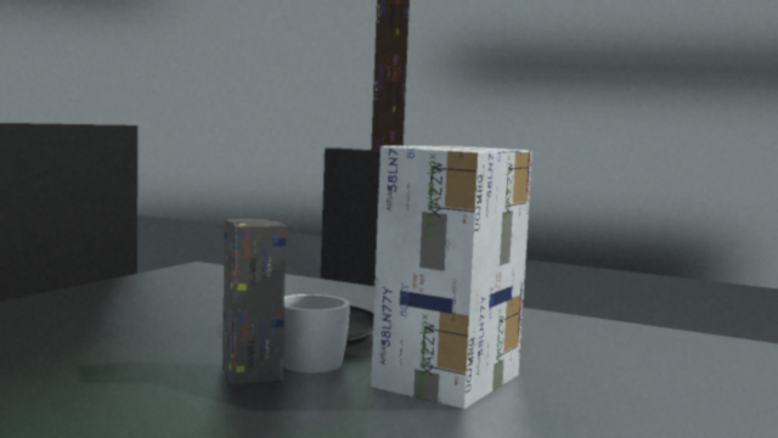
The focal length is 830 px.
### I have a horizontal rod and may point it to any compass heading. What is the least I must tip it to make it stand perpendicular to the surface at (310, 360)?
10 degrees

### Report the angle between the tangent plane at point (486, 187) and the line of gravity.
0 degrees

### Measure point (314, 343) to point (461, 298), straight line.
6 inches

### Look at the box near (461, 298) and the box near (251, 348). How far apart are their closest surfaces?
3 inches

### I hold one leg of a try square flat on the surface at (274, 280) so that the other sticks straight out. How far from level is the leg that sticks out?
0 degrees

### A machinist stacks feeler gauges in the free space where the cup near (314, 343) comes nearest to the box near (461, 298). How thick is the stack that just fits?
2 inches

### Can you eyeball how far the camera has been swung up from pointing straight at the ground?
83 degrees

